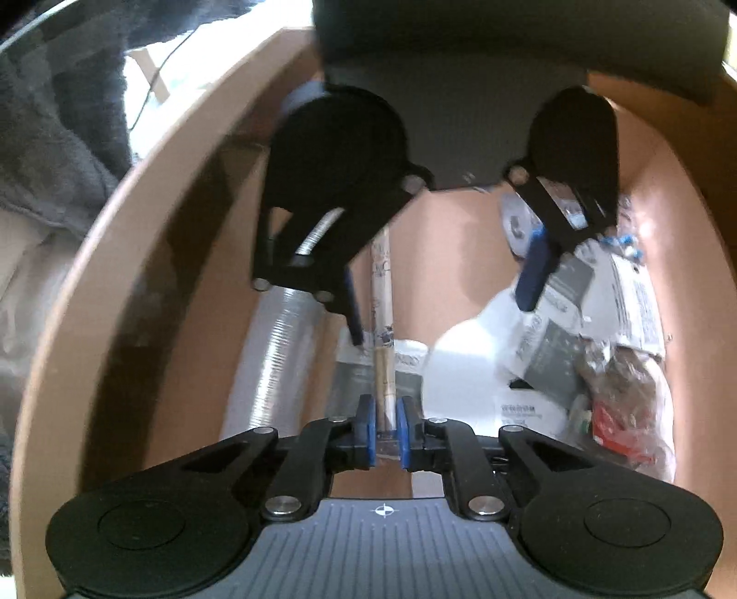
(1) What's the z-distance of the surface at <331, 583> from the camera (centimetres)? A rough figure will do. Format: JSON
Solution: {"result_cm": 4}
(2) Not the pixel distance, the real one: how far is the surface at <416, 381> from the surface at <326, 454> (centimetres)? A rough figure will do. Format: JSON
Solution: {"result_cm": 10}
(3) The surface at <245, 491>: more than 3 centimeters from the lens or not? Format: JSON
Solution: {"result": true}
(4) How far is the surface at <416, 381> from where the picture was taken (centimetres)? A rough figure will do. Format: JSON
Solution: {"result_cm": 18}
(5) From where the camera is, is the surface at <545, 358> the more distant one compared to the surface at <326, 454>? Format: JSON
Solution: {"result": true}
